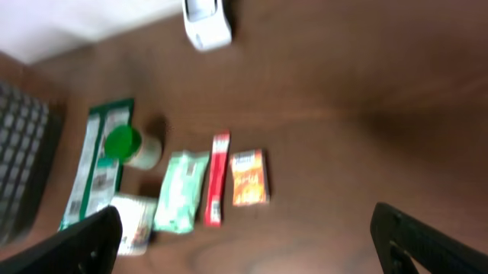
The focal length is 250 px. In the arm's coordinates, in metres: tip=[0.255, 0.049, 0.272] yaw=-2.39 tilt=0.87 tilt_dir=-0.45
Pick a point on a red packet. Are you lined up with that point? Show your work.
Red packet: at (212, 221)
Where the gripper would land if lowered vertically: (323, 230)
Gap right in the image ≈ -0.169 m
Gap up in the image ≈ 0.013 m
Image right, in the arm's axes = (cos(yaw), sin(yaw)) = (cos(-2.39), sin(-2.39)) = (-0.731, -0.683)
Image up, in the arm's axes = (-sin(yaw), cos(yaw)) = (0.683, -0.731)
Move = gap right × image right + gap up × image up = -0.169 × (-0.731, -0.683) + 0.013 × (0.683, -0.731) = (0.132, 0.106) m
New position = tip + move = (0.255, 0.049) + (0.132, 0.106) = (0.387, 0.155) m
Length of the move = √(0.132² + 0.106²) = 0.169 m
Lined up (within 0.02 m)? 0.169 ≥ 0.02, so no
